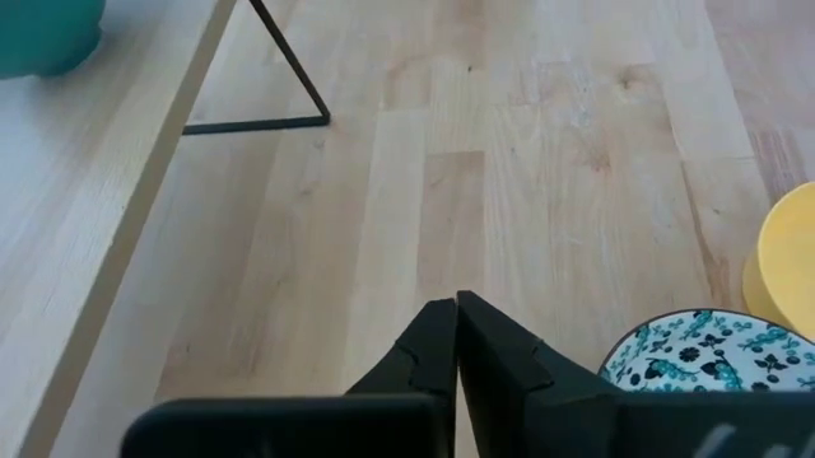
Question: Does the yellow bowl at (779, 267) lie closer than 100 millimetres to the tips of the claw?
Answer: No.

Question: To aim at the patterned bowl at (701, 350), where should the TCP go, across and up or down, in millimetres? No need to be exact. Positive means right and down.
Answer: (147, 80)

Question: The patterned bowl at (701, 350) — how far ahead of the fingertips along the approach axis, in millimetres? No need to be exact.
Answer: 91

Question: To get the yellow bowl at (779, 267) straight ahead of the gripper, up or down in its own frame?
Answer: down

